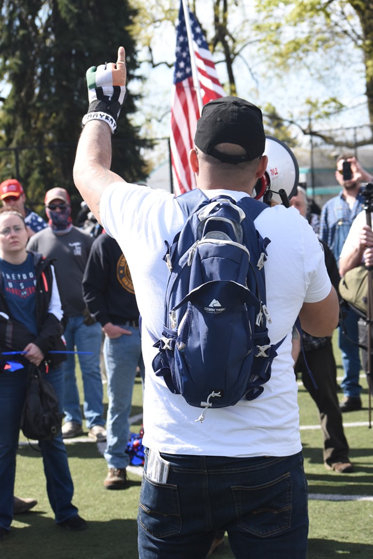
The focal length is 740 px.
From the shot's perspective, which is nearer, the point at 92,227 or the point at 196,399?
the point at 196,399

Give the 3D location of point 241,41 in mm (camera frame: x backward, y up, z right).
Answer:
(-29766, 9578, 2220)

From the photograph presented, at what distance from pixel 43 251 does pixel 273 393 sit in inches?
233

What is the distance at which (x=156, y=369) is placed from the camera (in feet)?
7.06

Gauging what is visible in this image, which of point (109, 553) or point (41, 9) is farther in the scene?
point (41, 9)

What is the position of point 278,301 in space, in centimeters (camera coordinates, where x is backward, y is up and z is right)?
(-218, -6, 27)

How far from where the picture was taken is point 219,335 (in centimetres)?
195

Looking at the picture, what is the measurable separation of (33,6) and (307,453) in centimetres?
2391

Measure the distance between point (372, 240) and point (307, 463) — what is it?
199 centimetres

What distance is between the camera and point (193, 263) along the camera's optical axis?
203 centimetres

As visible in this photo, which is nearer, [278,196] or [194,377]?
[194,377]

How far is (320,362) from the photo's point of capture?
19.0 feet

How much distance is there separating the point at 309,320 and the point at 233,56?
29310mm

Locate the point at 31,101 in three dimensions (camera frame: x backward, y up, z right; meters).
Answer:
(-26.91, 6.47, -5.65)

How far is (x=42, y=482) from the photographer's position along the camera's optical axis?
5.94 meters

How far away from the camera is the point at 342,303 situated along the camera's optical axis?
593cm

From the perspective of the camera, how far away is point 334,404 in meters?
5.73

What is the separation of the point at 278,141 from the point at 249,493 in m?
1.89

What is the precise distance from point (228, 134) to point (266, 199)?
711 millimetres

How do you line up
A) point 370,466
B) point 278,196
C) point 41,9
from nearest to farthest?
point 278,196 < point 370,466 < point 41,9

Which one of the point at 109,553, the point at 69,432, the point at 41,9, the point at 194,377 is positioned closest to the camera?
the point at 194,377

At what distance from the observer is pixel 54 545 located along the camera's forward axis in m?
4.61

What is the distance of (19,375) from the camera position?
190 inches
